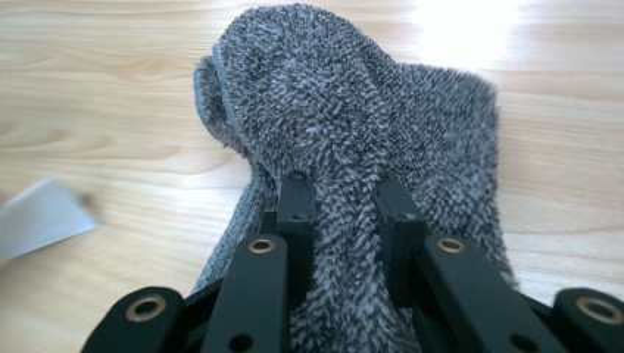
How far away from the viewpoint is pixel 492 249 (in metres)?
0.09

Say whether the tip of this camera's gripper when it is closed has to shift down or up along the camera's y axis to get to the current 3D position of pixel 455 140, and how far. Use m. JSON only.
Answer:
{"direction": "up", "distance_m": 0.019}

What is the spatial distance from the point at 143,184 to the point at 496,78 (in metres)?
0.19

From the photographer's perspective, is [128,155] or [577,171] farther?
[128,155]

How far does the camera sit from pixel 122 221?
16.2 centimetres

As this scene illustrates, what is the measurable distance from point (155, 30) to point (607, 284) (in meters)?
0.29

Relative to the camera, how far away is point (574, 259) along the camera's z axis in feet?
0.38

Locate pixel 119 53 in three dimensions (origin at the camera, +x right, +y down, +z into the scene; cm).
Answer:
(-13.7, -8.8, 22.8)

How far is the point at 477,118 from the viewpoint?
0.12 meters

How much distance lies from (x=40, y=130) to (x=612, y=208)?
306mm

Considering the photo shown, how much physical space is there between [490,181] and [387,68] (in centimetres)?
6.6

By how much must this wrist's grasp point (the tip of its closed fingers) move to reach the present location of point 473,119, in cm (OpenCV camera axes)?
(5.1, -2.8, 0.6)

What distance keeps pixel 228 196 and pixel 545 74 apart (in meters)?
0.16

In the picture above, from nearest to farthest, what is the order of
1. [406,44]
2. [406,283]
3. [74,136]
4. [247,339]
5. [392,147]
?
1. [247,339]
2. [406,283]
3. [392,147]
4. [406,44]
5. [74,136]

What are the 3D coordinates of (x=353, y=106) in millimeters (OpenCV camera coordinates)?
(14, -23, 107)

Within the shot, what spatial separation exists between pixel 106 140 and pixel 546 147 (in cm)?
23.0

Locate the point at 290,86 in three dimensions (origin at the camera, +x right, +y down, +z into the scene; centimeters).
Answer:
(-0.7, -3.1, 10.9)

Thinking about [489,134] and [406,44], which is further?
[406,44]

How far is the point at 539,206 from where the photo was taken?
0.413 ft

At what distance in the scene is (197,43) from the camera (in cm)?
21.5

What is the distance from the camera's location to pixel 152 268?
5.78 inches

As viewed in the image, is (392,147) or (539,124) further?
(539,124)

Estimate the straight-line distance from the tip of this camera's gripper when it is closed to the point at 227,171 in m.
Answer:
0.07

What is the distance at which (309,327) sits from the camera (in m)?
0.07

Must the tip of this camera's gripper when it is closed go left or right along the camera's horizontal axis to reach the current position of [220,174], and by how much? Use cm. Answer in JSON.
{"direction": "left", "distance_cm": 5.5}

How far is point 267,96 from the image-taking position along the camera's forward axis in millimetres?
108

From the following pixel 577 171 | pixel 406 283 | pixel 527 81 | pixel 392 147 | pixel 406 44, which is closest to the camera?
pixel 406 283
